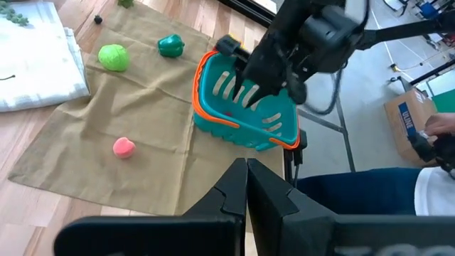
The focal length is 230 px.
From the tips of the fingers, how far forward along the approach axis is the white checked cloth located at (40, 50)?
about 0.289 m
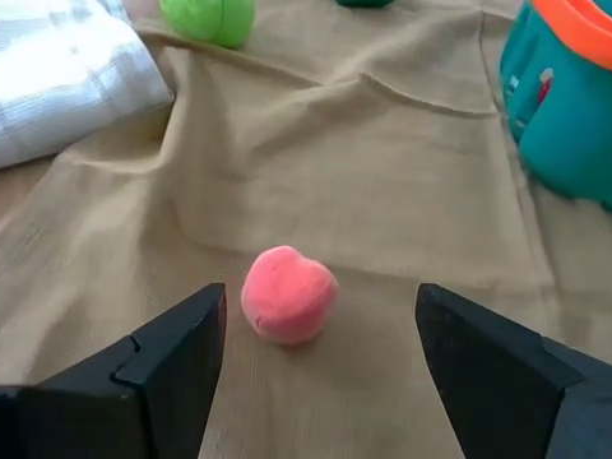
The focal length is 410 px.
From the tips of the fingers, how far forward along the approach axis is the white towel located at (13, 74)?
about 0.088 m
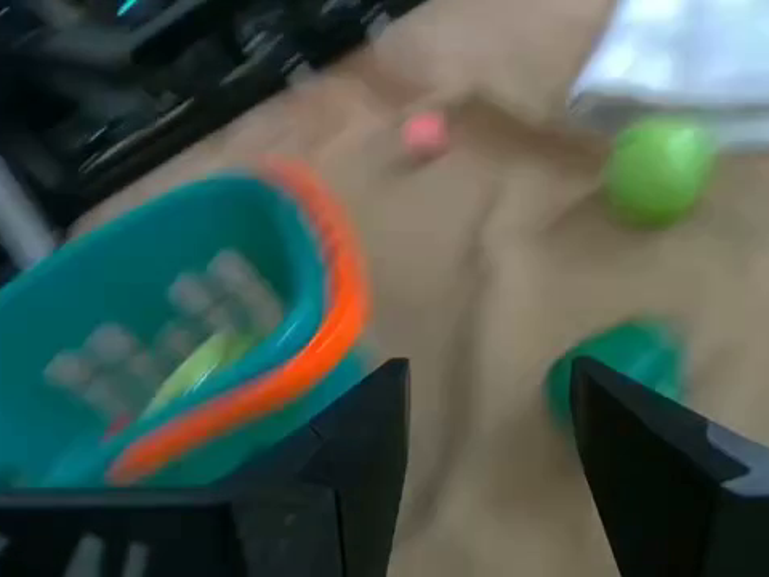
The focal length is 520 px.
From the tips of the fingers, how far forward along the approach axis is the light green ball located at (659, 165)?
about 0.153 m
